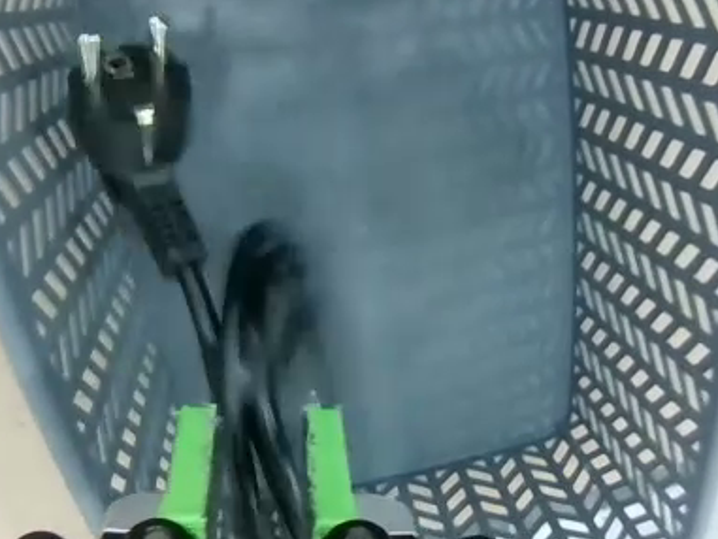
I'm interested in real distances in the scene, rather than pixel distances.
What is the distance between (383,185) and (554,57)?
0.094 meters

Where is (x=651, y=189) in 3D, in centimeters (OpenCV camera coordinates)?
(11.0, -3.0, 24.3)

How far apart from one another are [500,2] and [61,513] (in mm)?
346

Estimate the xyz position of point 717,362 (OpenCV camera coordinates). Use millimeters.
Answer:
(128, 33, 221)

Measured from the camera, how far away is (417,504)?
0.345 meters

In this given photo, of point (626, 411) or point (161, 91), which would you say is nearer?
point (161, 91)

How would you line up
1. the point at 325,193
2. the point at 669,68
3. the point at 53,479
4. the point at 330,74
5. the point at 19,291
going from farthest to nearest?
the point at 53,479 > the point at 325,193 > the point at 330,74 > the point at 669,68 > the point at 19,291

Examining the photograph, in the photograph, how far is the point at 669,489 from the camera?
26.3 centimetres

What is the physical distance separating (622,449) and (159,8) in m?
0.287

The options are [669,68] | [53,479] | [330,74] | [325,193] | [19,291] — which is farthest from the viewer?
[53,479]

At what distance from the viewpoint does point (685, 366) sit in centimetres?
24.2

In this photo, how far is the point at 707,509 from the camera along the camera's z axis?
0.792 ft

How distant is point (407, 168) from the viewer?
0.962 ft

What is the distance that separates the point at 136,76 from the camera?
0.741 feet

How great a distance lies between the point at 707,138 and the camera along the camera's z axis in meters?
0.201

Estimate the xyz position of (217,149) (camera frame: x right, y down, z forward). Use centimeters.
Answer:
(-5.8, -4.9, 27.7)

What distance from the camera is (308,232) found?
298 mm

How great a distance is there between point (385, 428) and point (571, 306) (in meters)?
0.115

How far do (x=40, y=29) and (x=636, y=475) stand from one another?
0.312 m

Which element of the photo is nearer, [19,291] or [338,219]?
[19,291]

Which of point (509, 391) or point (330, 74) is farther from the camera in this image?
point (509, 391)

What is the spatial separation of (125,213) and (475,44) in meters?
0.161

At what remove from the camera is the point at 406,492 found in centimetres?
35.4
